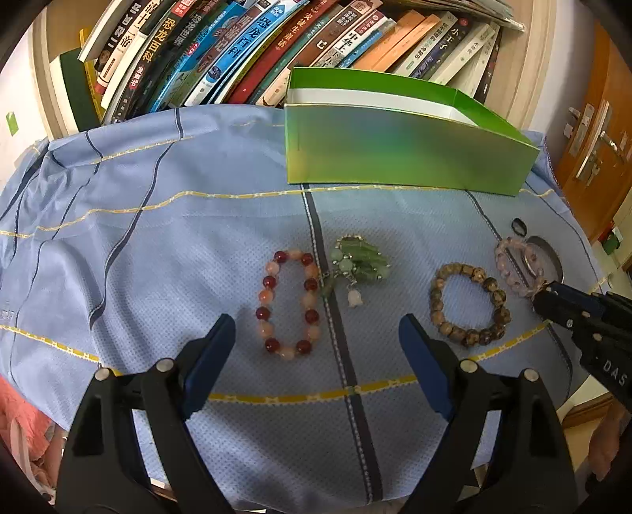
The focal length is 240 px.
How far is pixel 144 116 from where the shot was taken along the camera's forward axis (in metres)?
0.251

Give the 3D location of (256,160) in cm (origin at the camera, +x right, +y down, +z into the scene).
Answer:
(-6.1, -9.3, 23.3)

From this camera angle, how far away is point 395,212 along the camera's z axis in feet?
0.618

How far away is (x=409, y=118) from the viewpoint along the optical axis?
15.7 cm

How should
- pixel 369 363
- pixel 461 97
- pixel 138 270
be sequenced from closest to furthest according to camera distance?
pixel 369 363 → pixel 138 270 → pixel 461 97

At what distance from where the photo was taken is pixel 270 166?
0.226m

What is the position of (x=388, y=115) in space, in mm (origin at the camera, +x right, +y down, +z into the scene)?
(54, -101, 155)

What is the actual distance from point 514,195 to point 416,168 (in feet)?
0.504

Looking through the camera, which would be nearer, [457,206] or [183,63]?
[457,206]

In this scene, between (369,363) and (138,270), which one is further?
(138,270)

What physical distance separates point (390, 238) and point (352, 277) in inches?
1.93

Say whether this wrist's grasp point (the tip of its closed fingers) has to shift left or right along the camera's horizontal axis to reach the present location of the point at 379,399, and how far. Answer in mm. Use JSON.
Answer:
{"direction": "right", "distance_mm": 32}

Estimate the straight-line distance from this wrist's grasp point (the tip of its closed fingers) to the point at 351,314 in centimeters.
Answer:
2.1

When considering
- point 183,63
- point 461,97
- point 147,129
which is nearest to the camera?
point 183,63

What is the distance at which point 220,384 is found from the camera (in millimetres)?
104

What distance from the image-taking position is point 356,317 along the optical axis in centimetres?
13.3

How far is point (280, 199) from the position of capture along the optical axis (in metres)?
0.193

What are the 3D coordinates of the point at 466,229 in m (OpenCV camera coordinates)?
(0.130, -0.019, 0.181)

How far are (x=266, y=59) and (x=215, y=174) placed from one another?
0.663 ft

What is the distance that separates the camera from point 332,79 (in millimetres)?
289

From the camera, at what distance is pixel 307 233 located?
0.170m

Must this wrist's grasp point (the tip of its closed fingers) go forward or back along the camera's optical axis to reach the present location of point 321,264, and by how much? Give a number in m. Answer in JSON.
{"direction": "forward", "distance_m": 0.024}

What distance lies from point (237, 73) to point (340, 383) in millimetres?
383

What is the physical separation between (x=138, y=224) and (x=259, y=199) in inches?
4.54

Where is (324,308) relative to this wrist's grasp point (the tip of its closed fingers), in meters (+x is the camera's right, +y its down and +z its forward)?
(0.005, -0.002, 0.006)

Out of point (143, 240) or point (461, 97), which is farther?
point (461, 97)
